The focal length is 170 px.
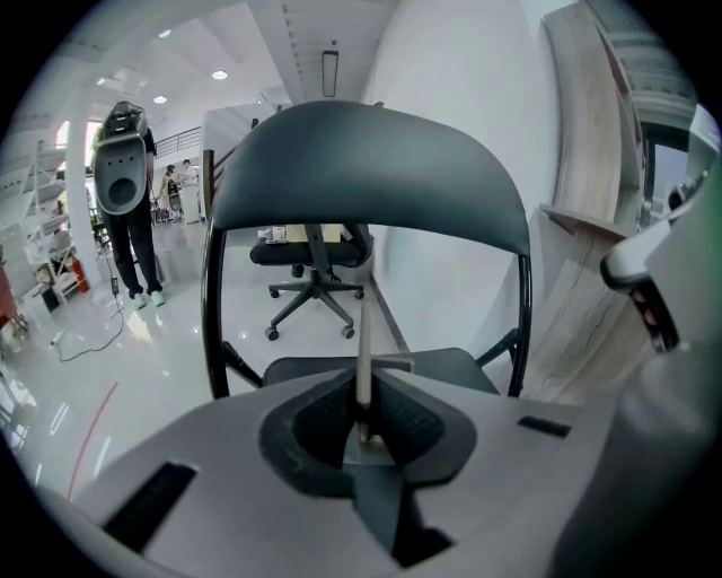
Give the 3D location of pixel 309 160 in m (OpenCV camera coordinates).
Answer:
(-0.054, -0.130, 0.145)

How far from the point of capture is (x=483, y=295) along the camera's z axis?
14.59 inches

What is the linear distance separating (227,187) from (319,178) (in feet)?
0.315

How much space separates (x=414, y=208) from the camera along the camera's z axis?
182 mm

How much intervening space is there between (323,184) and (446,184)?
0.143m

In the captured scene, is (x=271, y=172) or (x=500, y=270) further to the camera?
(x=500, y=270)

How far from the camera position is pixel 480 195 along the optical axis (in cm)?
18.1

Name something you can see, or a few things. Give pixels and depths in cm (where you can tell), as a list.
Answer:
- card (363,340): 11.8 cm
- person (129,218)

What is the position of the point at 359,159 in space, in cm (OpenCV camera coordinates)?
(-0.4, -13.7, 15.5)

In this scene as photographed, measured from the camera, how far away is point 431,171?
16.9 centimetres

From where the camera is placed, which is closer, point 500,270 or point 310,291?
point 500,270

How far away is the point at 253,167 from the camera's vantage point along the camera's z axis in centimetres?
13.2

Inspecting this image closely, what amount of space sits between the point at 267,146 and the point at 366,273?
3.882ft

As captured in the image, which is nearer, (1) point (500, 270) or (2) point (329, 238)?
(1) point (500, 270)

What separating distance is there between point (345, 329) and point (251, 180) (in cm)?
74.7

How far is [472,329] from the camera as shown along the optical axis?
40.6cm

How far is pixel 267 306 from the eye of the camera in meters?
0.948

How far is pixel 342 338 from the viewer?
0.818 metres
